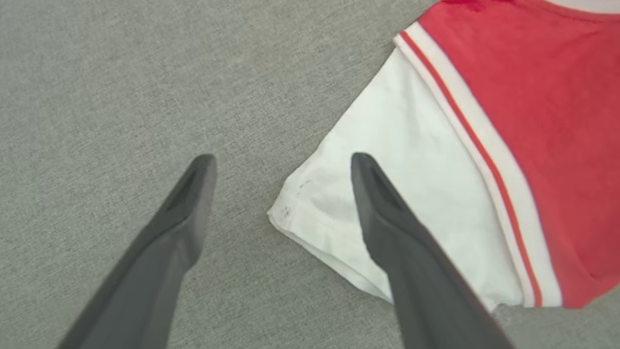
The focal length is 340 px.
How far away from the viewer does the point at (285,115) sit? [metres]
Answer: Around 0.195 metres.
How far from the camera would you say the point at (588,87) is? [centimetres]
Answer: 18.4 centimetres from the camera.
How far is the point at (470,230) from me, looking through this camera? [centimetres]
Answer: About 19.4 centimetres from the camera.
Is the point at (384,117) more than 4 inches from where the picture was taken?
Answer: yep
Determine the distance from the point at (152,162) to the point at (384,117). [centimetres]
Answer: 13.6 centimetres
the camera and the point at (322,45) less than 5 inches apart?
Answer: nope
